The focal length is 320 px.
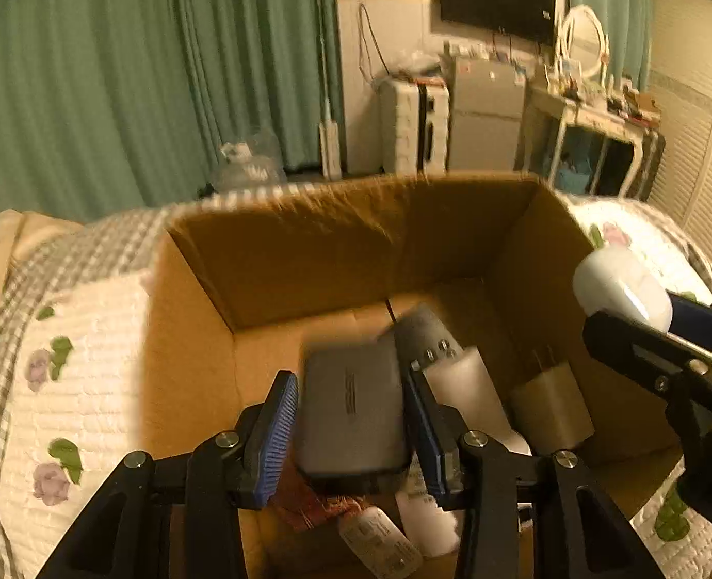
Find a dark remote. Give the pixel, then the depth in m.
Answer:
(425, 333), 0.197 m

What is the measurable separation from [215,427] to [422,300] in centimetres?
16.5

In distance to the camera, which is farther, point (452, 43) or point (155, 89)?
point (452, 43)

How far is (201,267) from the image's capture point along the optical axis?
0.506 ft

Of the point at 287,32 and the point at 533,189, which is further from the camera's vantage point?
the point at 287,32

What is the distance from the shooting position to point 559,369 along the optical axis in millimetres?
160

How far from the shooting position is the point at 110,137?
87.5 cm

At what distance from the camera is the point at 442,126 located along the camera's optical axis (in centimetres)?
136.1

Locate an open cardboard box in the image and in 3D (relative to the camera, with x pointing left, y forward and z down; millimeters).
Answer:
[309, 251], at (25, 172, -21)

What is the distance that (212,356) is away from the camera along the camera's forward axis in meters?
0.162

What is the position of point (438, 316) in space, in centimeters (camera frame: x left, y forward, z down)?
(-6.1, 22.8, 1.9)

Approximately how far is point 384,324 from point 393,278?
0.110 ft

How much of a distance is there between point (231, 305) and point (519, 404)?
0.634 ft

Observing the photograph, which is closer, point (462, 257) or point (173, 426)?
point (173, 426)

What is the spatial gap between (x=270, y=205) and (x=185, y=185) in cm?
177.3

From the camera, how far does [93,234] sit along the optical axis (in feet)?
1.026

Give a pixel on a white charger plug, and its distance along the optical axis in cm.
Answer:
(552,405), 15.1 cm

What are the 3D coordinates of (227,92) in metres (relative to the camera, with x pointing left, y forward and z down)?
(0.770, 1.552, -1.213)

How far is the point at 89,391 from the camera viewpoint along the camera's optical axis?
0.173 m

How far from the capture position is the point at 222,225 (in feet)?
0.457
